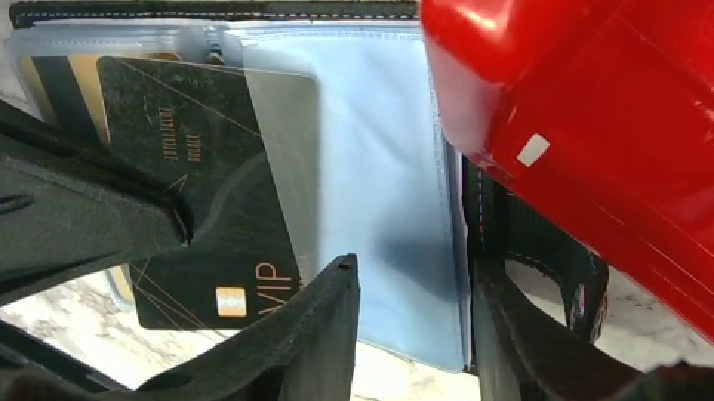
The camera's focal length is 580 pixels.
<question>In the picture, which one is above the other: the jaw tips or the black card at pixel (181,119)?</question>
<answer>the black card at pixel (181,119)</answer>
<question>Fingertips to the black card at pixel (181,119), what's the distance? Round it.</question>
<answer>7 centimetres</answer>
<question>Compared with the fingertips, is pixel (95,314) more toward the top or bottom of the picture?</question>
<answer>bottom</answer>
